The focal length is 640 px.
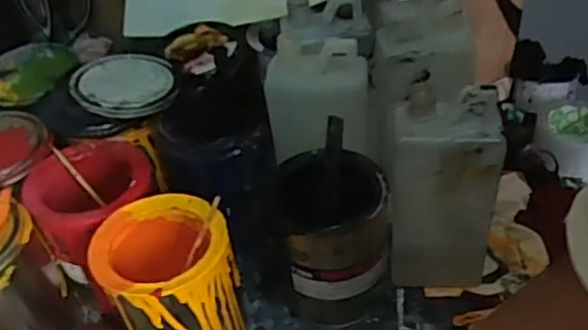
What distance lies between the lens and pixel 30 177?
0.621 meters

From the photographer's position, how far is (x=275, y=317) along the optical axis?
0.639 m

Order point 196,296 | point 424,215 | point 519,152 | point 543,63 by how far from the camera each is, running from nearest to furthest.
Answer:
point 196,296 < point 424,215 < point 519,152 < point 543,63

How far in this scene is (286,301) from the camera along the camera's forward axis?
0.647 metres

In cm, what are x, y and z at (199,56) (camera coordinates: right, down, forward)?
(-9.5, -11.1, 69.5)

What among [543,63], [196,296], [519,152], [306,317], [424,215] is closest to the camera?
[196,296]

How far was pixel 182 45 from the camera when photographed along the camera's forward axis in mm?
691

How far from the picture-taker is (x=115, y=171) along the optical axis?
64.1 centimetres

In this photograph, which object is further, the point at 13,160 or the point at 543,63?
the point at 543,63

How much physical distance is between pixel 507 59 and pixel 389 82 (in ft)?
0.845

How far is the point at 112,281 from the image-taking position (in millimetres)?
515

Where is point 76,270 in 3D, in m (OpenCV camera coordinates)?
(-0.200, 0.101, 0.619)

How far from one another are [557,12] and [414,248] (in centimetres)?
43.3

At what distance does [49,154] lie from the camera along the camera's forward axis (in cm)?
62.8

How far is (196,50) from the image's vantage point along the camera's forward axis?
69.6cm

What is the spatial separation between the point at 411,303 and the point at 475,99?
225 millimetres

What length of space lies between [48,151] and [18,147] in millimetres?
32

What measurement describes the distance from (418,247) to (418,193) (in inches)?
2.54

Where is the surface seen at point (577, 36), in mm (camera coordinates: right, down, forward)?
(391, -178, 849)

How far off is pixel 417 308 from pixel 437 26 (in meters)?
0.285

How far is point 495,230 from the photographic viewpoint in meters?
0.660

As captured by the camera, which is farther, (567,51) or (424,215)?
(567,51)

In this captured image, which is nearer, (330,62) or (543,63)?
(330,62)
